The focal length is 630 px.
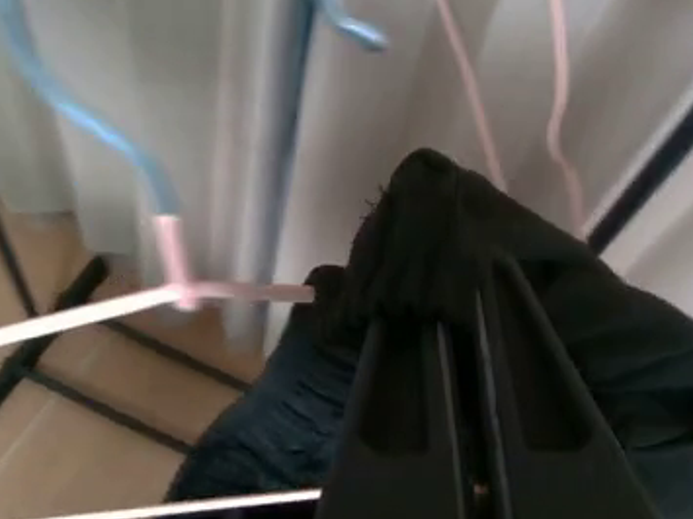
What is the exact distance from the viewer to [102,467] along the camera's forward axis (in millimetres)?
1222

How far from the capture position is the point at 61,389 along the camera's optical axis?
1.278 metres

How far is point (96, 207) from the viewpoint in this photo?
1221 mm

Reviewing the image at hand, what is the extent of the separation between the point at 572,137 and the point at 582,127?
16 mm

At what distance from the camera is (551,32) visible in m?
0.563

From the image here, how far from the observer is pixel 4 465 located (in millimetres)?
1197

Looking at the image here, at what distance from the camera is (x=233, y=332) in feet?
4.446

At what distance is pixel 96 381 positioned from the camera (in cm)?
131.3

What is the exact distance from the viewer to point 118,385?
1.315 m

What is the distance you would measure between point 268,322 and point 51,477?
48.8 centimetres

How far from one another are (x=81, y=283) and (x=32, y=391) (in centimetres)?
25.4

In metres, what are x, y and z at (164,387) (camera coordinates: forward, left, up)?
(1.330, 0.374, -0.267)

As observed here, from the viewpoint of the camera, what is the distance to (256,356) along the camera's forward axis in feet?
4.555

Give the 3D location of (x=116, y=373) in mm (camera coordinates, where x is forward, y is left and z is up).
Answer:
(1328, 471, -237)

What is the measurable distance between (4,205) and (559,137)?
1.264 m

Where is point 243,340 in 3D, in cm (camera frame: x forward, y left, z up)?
(135.4, 21.7, -17.4)

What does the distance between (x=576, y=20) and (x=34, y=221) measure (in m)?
1.315
